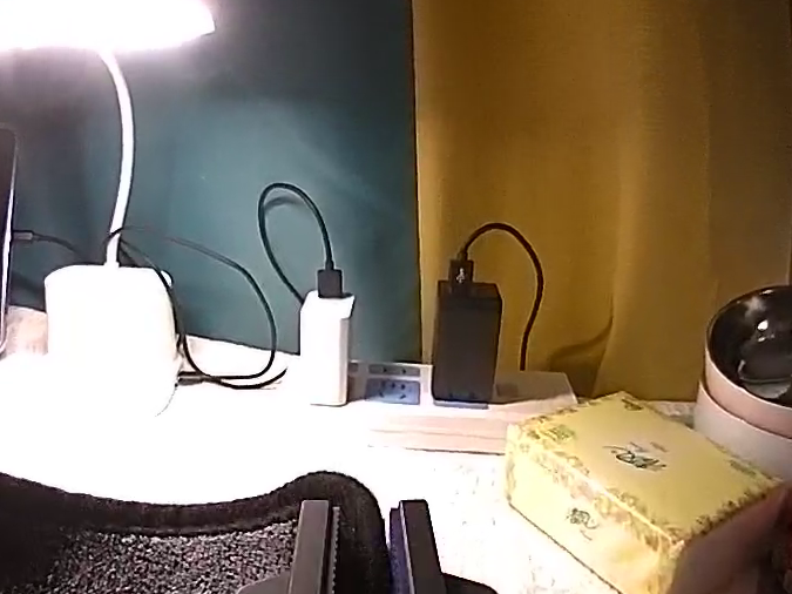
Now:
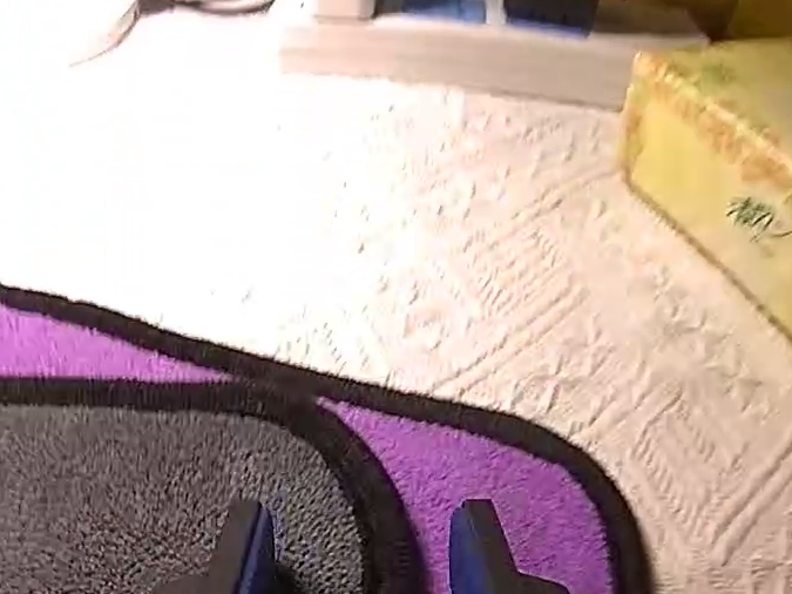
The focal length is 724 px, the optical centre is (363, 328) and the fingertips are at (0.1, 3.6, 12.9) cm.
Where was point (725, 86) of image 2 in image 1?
[561, 441]
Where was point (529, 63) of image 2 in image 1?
[449, 429]
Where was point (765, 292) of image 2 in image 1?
[591, 561]
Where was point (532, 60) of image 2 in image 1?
[451, 426]
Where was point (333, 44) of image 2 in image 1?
[319, 418]
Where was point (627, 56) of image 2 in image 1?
[509, 424]
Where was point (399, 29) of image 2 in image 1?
[362, 409]
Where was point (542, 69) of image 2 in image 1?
[458, 432]
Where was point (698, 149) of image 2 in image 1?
[546, 481]
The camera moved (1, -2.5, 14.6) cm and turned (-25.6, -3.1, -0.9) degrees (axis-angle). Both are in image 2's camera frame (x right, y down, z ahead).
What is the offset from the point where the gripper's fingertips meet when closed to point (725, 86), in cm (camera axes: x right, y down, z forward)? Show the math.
Match in image 1: (561, 441)
Lens distortion: too large to triangulate
Estimated depth: about 19.0 cm
Right of the camera: about 10.9 cm
Down from the camera: about -7.3 cm
Offset = (right, down, depth) - fingertips = (10.9, -7.3, 19.0) - (0.1, 3.6, 12.9) = (10.8, -10.9, 6.1) cm
Between the fingers? no
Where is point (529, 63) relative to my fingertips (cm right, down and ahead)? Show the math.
Match in image 1: (449, 429)
Lens distortion: too large to triangulate
Estimated depth: about 26.9 cm
Right of the camera: about 6.6 cm
Down from the camera: about -10.5 cm
Offset = (right, down, depth) - fingertips = (6.6, -10.5, 26.9) - (0.1, 3.6, 12.9) = (6.5, -14.1, 14.0) cm
Between the fingers? no
